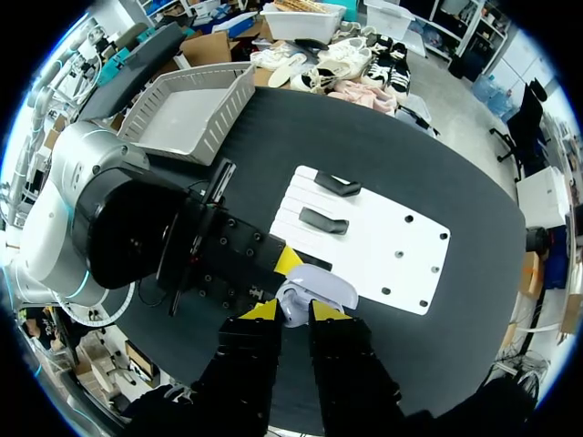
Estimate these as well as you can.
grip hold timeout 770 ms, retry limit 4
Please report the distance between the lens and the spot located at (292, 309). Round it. 4 in
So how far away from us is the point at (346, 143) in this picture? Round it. 12 in
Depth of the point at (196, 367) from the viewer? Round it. 11 in
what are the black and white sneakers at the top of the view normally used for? They're worn on the feet for walking or sport.
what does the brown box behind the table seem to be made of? Cardboard
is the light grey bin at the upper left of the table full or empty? It looks empty.
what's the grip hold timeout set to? 770 ms
